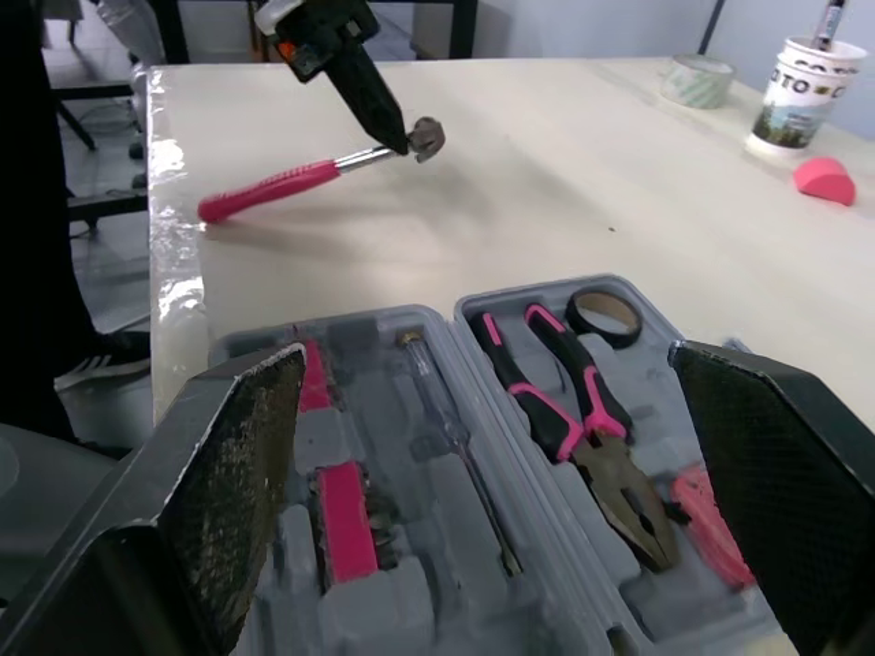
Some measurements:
Tell me which of the pink block at pixel x=822, y=178 and the tape roll at pixel x=697, y=82 is more distant from the lens. -> tape roll
Hey, which is nearer the camera, the case at pixel x=581, y=597 or the screwdriver at pixel x=429, y=383? -> case
would the pink block at pixel x=822, y=178 be more than 1.5 centimeters across
(yes/no) -> yes
teleop here, will the tape roll at pixel x=697, y=82 fit between the pads at 4 centimeters open? (yes/no) -> no
